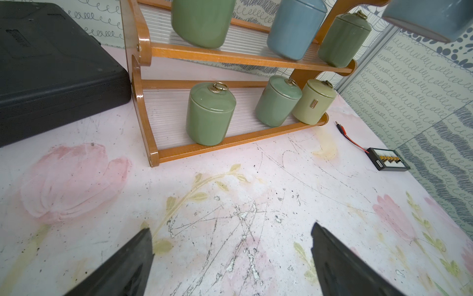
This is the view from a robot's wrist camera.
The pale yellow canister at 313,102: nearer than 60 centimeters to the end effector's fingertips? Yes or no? yes
